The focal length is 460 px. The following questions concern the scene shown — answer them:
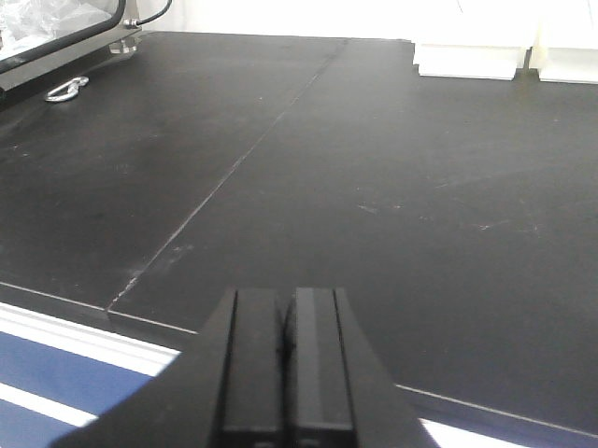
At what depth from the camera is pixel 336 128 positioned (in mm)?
559

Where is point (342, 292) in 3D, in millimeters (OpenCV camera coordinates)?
(13, 21, 108)

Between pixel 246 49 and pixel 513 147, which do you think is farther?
pixel 246 49

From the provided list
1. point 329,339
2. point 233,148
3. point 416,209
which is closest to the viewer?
point 329,339

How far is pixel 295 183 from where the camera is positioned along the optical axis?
45.3 centimetres

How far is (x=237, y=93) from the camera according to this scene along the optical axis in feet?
2.250

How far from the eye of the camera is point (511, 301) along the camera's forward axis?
30.6 centimetres

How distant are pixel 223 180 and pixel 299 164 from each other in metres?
0.081

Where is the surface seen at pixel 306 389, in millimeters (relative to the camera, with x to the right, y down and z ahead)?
(3, 31, 77)

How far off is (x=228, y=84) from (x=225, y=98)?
0.215 feet

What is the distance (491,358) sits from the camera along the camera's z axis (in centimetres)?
26.9

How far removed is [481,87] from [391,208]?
0.335 metres

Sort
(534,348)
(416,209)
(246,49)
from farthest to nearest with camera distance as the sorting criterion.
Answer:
(246,49) → (416,209) → (534,348)

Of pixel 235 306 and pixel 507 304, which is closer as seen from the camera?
pixel 235 306

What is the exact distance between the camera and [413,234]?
0.373 m

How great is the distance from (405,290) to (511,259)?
8.7 cm

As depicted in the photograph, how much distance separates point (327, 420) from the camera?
7.1 centimetres

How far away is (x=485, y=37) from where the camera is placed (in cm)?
62.6

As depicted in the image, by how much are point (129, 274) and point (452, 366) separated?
9.27 inches

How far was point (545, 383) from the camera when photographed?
0.833 ft

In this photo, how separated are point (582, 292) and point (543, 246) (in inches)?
1.97

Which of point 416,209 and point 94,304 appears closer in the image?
point 94,304

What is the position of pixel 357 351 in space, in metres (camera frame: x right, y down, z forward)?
(0.013, 0.028, 0.088)
